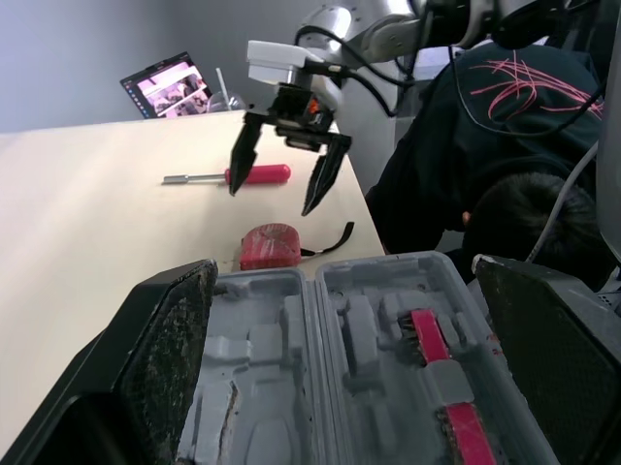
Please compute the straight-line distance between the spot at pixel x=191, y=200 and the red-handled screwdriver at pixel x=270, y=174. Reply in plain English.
In the real scene, the spot at pixel x=191, y=200 and the red-handled screwdriver at pixel x=270, y=174 are separated by 10.3 centimeters, point to point.

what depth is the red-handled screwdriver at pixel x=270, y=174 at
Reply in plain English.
Measured from the camera, the red-handled screwdriver at pixel x=270, y=174 is 49.1 centimeters away.

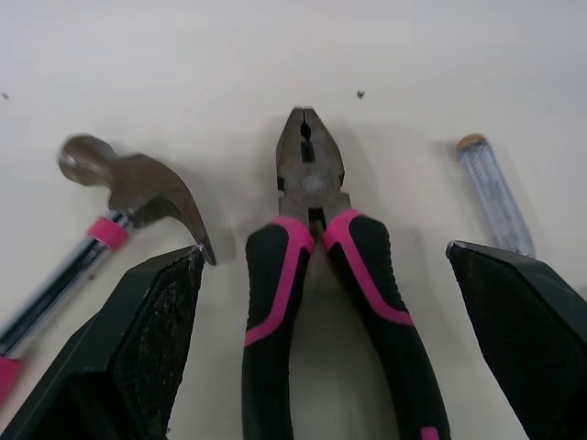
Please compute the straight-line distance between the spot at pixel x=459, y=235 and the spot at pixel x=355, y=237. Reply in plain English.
In the real scene, the spot at pixel x=459, y=235 and the spot at pixel x=355, y=237 are separated by 5.1 centimeters, point to point.

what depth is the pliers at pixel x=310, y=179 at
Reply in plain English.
Measured from the camera, the pliers at pixel x=310, y=179 is 14.3 centimeters away.

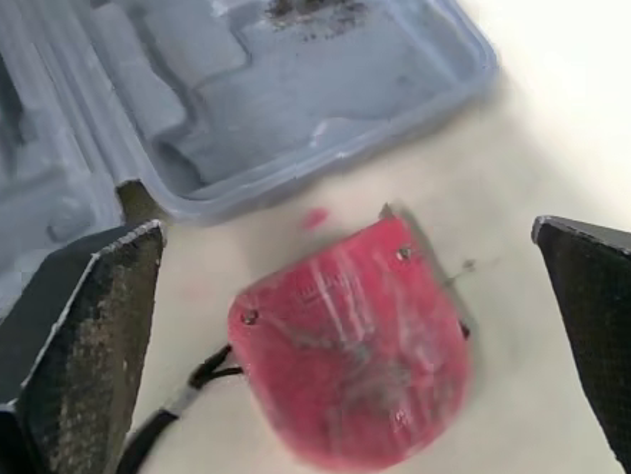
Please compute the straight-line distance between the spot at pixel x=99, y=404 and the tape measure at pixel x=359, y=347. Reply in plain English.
In the real scene, the spot at pixel x=99, y=404 and the tape measure at pixel x=359, y=347 are separated by 9.2 centimeters, point to point.

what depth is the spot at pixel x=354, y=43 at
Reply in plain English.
Measured from the camera, the spot at pixel x=354, y=43 is 19.7 centimeters away.

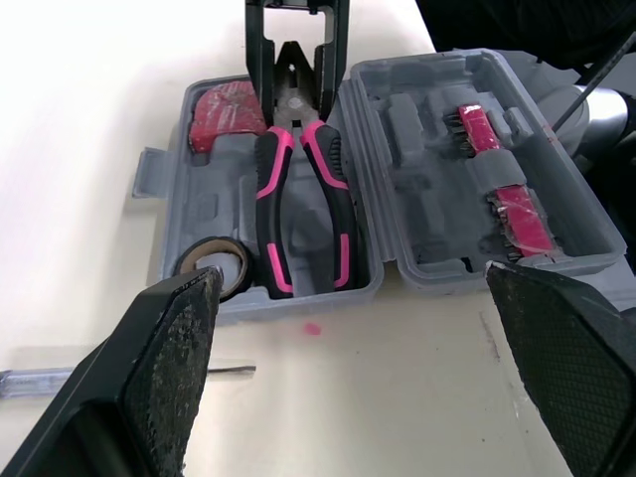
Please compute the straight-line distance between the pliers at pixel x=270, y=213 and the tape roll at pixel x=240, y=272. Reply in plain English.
In the real scene, the pliers at pixel x=270, y=213 and the tape roll at pixel x=240, y=272 are separated by 3.7 centimeters, point to point.

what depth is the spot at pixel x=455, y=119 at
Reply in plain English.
Measured from the camera, the spot at pixel x=455, y=119 is 27.3 centimeters away.

